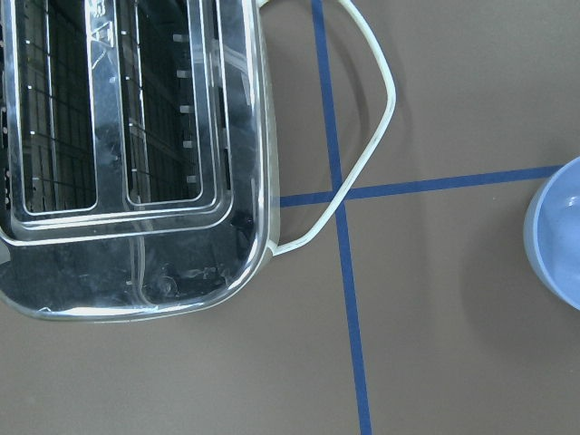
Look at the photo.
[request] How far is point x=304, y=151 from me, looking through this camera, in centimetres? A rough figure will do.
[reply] Approximately 39 centimetres.
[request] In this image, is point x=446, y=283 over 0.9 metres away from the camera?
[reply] No.
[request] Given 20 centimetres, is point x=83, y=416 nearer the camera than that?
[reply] No.
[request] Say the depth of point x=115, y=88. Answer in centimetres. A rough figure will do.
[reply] Approximately 21 centimetres.
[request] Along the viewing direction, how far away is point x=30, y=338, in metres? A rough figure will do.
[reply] Approximately 0.38 metres.
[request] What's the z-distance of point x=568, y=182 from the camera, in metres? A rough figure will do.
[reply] Approximately 0.36 metres.
